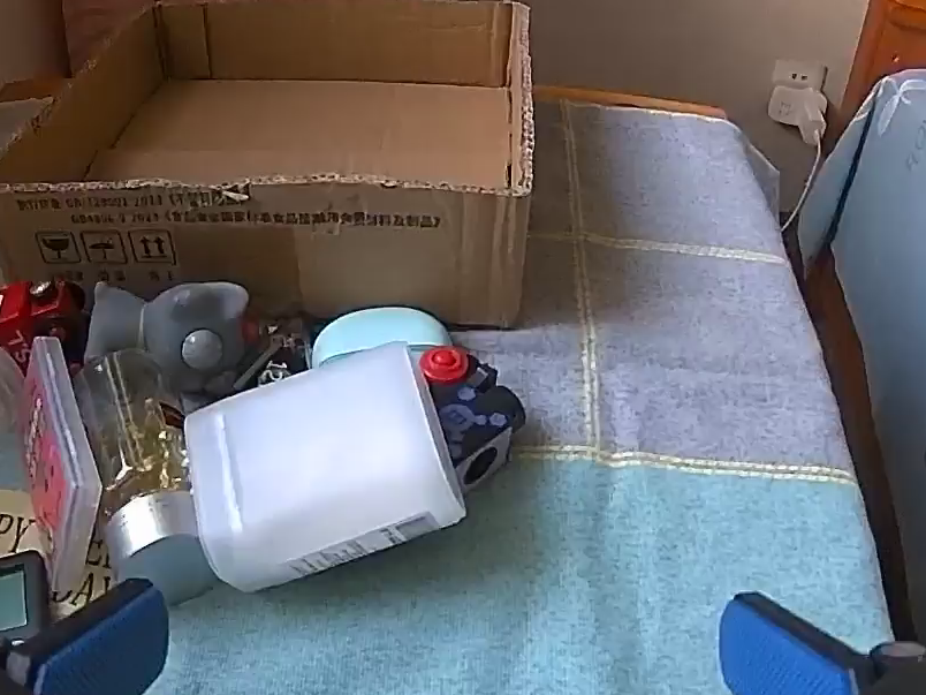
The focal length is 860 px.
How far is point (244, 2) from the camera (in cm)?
51.5
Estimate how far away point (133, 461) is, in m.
0.289
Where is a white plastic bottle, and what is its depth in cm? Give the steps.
Location: (318, 469)
Endpoints: (196, 511), (439, 425)
Size in pixels = sqrt((439 - 196)**2 + (511 - 425)**2) = 258 px
True size ~ 8.5 cm
Depth = focal length * true size / size in pixels = 860 * 8.5 / 258 = 28.3 cm
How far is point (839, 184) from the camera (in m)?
1.069
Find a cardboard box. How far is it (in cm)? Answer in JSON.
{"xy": [338, 152], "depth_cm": 48.1}
